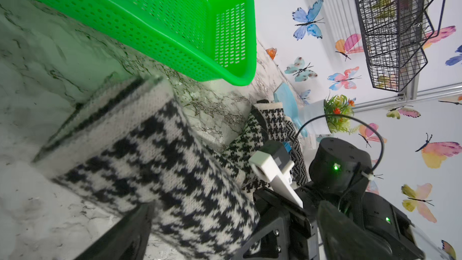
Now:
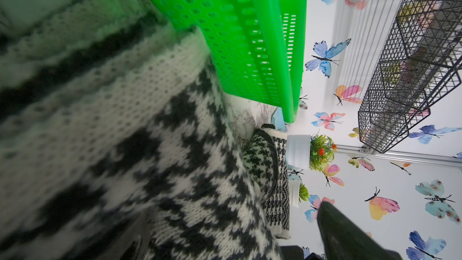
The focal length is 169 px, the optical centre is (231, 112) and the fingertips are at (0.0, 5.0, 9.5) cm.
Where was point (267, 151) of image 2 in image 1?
[256, 128]
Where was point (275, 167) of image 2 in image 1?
[266, 138]
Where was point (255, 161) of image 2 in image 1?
[244, 140]
